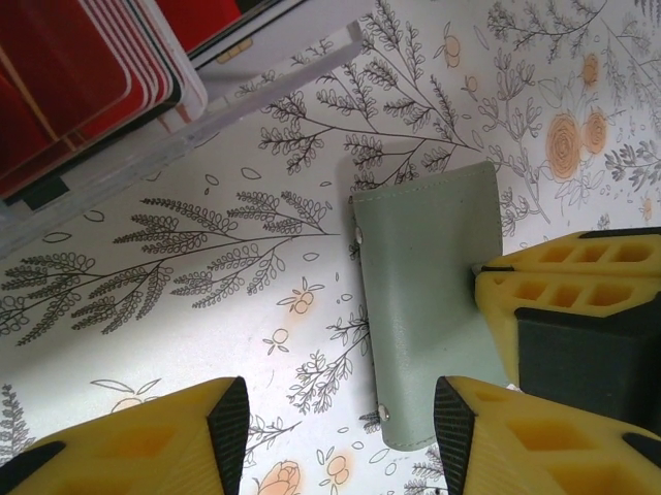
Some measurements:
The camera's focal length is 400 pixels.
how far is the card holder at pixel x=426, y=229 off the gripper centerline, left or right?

right 3.2 centimetres

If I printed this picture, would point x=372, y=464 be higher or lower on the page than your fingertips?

lower

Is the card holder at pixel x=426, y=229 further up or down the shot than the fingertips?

up

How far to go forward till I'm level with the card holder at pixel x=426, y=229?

6.9 centimetres

